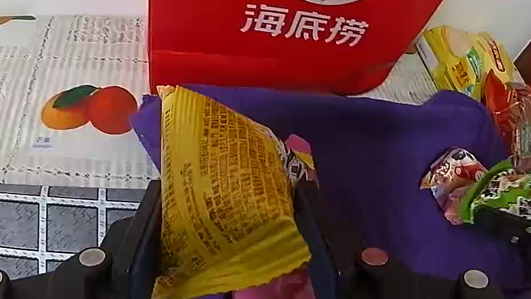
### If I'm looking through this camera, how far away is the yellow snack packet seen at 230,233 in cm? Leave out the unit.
8.7

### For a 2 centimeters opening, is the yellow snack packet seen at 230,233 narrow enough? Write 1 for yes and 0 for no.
0

